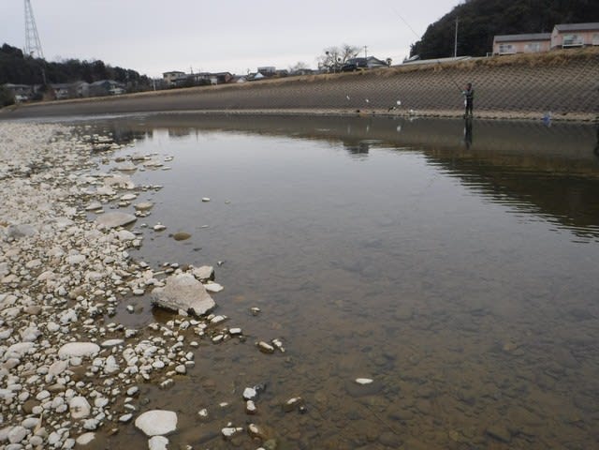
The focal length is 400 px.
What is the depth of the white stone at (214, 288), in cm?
626.0
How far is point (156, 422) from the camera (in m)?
3.711
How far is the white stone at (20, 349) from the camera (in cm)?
466.8
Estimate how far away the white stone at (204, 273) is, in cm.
666.0
